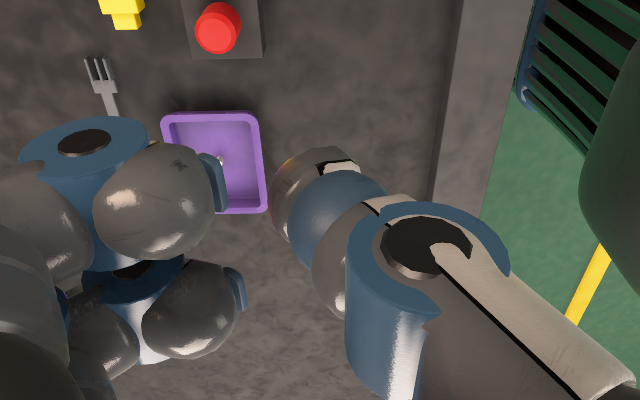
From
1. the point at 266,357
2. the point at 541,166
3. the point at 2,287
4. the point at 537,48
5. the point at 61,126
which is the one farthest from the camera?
the point at 541,166

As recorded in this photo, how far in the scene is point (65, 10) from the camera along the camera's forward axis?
0.568 m

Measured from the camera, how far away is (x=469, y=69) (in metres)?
0.572

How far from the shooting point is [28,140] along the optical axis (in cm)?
68.3

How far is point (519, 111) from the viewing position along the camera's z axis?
1.589m

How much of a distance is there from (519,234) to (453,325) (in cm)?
206.0

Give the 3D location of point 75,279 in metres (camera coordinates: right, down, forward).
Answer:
(-0.464, 0.151, 0.871)

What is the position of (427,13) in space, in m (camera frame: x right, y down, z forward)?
(0.133, -0.231, 0.569)

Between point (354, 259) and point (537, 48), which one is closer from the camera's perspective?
point (354, 259)

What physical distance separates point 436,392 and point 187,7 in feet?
1.831

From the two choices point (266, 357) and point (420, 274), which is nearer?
point (420, 274)

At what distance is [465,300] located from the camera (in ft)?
0.213

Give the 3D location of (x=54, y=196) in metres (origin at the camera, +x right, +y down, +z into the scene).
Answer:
(-0.042, -0.001, 0.073)

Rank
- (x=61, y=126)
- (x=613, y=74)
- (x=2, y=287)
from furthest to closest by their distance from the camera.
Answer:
(x=613, y=74) > (x=61, y=126) > (x=2, y=287)

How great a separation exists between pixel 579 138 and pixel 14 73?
85.0 cm

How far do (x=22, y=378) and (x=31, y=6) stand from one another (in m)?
0.662

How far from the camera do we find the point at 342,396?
1133mm

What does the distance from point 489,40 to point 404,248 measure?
21.63 inches

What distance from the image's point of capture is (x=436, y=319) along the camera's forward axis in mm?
65

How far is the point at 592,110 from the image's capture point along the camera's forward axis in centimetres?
70.8

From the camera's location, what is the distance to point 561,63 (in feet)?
2.725

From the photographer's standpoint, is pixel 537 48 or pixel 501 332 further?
pixel 537 48

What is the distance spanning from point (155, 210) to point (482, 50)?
56.3cm
